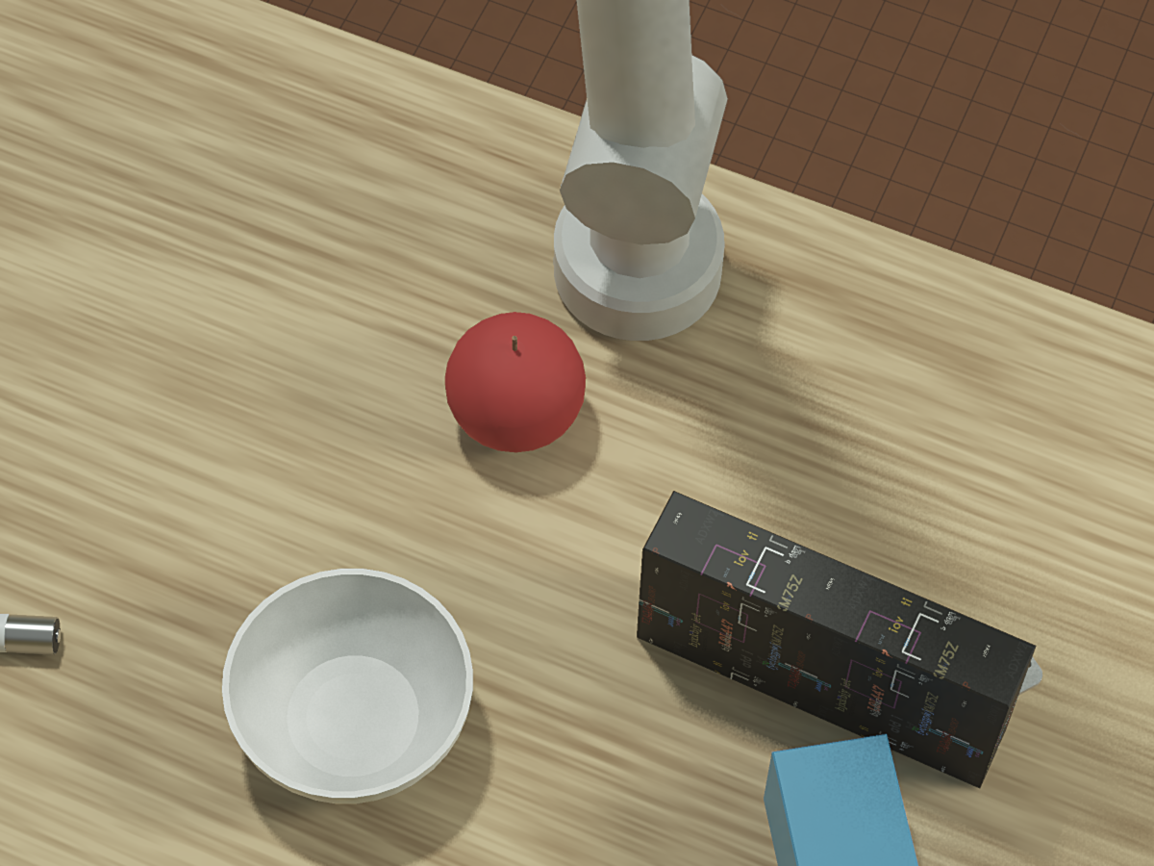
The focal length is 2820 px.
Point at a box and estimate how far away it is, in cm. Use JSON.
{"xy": [829, 638], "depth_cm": 125.8}
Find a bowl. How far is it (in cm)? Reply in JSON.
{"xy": [347, 685], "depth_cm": 133.4}
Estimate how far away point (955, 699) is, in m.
1.250
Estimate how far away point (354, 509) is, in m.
1.385
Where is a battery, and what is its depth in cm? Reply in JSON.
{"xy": [29, 634], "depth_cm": 133.1}
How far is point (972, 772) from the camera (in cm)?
130.4
